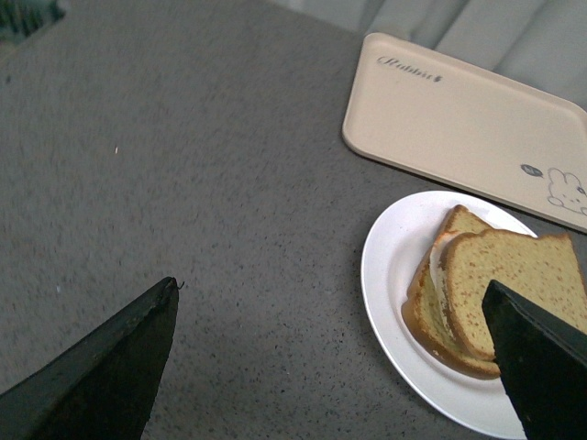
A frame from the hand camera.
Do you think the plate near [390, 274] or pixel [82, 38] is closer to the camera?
the plate near [390, 274]
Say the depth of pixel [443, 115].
50.3 cm
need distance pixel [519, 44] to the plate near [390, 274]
45.1 cm
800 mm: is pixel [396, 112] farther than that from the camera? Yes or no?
no
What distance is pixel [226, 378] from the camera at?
27.2 cm
